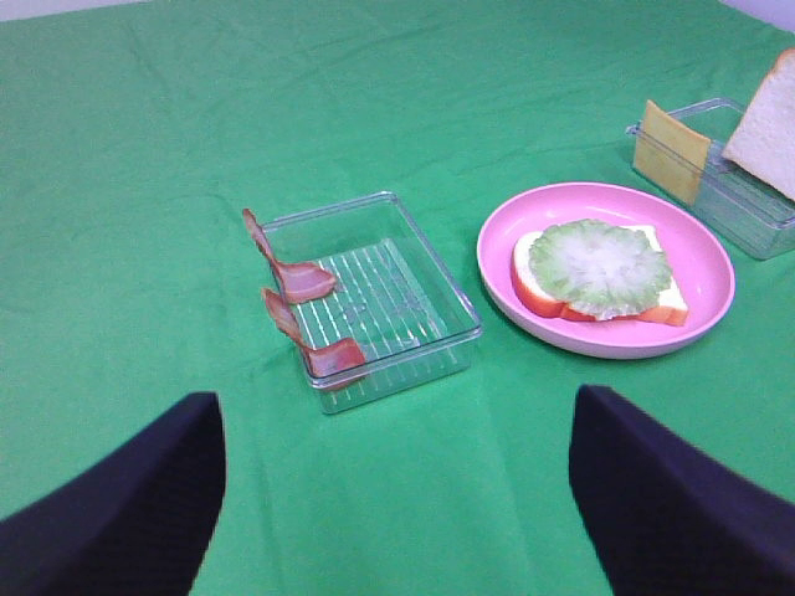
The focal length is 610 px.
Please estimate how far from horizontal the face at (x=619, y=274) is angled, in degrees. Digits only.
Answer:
3
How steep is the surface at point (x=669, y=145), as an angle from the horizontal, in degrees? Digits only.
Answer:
88
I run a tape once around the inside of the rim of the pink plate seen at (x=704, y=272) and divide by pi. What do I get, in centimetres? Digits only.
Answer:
19.9
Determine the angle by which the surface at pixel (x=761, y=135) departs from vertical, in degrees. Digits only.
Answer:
9
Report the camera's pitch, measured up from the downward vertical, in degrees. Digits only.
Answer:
45
